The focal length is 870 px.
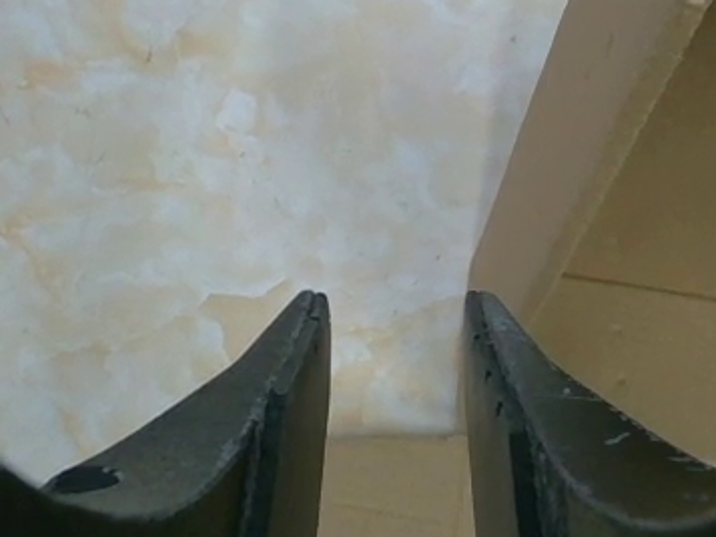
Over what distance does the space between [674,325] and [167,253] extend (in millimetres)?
176

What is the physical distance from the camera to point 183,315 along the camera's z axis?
29.5 cm

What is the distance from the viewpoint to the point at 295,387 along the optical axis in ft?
0.35

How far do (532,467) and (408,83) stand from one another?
253 mm

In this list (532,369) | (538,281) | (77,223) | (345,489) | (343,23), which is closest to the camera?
(532,369)

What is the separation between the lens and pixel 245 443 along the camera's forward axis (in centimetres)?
8.6

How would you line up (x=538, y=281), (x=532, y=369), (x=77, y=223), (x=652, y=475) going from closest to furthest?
(x=652, y=475)
(x=532, y=369)
(x=538, y=281)
(x=77, y=223)

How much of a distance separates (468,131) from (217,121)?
91mm

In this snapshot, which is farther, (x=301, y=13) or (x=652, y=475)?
(x=301, y=13)

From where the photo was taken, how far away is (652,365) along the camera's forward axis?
0.29 m

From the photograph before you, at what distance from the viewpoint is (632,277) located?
290 millimetres

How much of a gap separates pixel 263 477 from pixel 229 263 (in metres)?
0.22

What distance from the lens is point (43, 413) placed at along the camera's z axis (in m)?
0.28

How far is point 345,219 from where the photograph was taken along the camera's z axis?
0.30m

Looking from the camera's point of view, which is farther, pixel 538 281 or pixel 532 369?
pixel 538 281

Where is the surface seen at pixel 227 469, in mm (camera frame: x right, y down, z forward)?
(-11, 17, 77)

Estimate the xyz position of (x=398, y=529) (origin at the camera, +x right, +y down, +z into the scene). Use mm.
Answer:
(13, 82, 279)

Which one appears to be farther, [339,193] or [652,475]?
[339,193]

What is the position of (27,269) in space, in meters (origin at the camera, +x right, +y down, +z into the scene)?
(-0.111, 0.000, 0.297)

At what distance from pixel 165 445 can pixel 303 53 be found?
0.26 metres

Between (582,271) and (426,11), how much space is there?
0.385 feet

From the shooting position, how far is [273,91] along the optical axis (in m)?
0.32

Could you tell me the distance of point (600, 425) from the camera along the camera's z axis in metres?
0.09
